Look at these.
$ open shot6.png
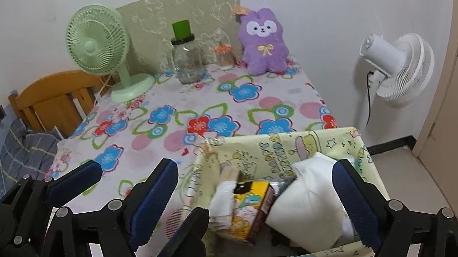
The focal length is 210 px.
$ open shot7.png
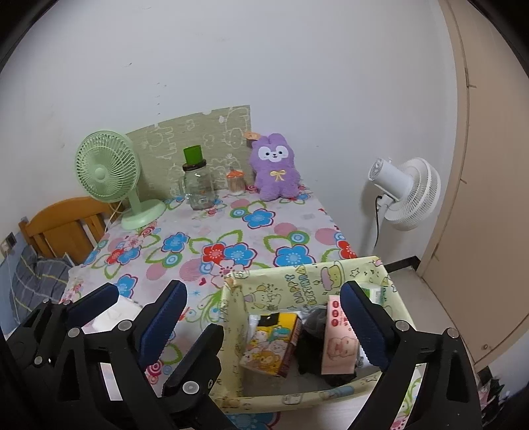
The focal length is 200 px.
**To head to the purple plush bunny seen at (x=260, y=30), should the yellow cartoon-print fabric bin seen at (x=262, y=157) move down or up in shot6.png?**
Up

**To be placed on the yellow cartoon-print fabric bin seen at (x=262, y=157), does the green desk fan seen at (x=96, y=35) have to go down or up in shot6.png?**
Down

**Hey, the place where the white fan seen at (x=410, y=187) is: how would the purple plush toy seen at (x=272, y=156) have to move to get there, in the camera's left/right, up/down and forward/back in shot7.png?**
49cm right, 7cm down and 1cm back

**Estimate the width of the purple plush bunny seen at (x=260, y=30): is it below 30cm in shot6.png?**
Yes

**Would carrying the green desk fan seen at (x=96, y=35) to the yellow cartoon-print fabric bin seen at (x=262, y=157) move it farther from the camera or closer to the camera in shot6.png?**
Closer

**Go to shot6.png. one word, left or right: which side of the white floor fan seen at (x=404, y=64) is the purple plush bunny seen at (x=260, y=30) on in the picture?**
Left

